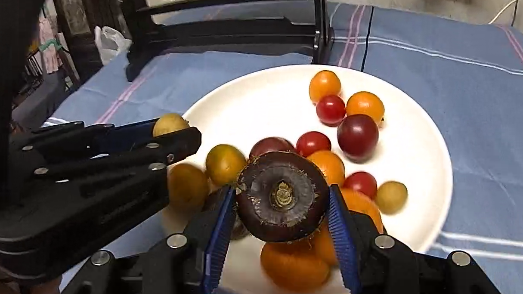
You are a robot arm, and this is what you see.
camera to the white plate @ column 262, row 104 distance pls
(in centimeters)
Approximately 29.7 cm.
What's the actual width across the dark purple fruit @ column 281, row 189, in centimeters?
I'd estimate 4.0 cm.
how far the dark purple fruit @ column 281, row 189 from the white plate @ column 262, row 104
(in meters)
My estimate is 0.193 m.
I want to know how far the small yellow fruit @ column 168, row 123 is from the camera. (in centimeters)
I'd estimate 16.8 cm.
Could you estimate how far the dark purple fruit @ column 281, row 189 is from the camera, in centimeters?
About 11.3 cm.
